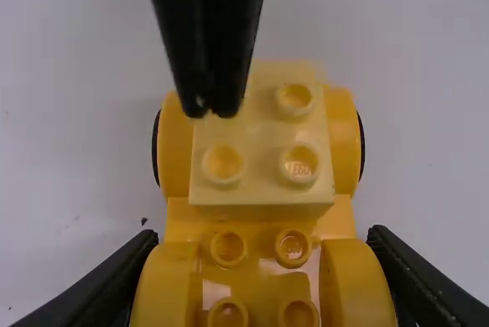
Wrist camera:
Q1. Looking at this frame, how far are the fingertips from the pale yellow block located at (262, 167)? Reply in plain English.
A1. The gap is 3.3 centimetres.

